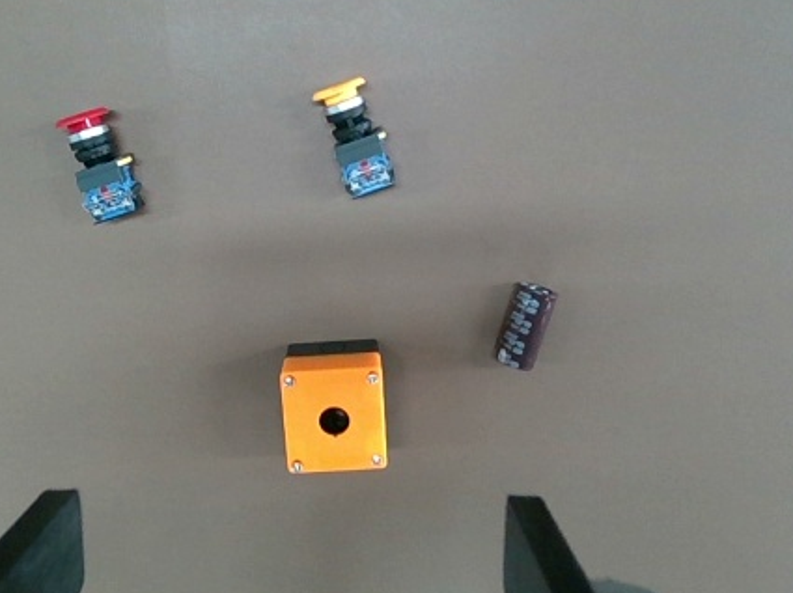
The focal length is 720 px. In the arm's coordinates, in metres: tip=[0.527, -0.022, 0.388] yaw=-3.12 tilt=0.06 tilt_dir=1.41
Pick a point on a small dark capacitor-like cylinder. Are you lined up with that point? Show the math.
Small dark capacitor-like cylinder: at (532, 304)
Going straight down, the gripper lands at: (333, 241)
Error right in the image ≈ 0.147 m
Error up in the image ≈ -0.046 m
Image right, in the arm's axes = (cos(yaw), sin(yaw)) = (cos(-3.12), sin(-3.12)) = (-1.000, -0.022)
Image up, in the arm's axes = (-sin(yaw), cos(yaw)) = (0.022, -1.000)
Move = error right · image right + error up · image up = 0.147 · (-1.000, -0.022) + (-0.046) · (0.022, -1.000) = (-0.148, 0.043) m
Goal = tip + move = (0.527, -0.022) + (-0.148, 0.043) = (0.379, 0.021) m
Length of the move = √((-0.148)² + 0.043²) = 0.154 m
Lined up (within 0.02 m)? 0.154 ≥ 0.02, so no
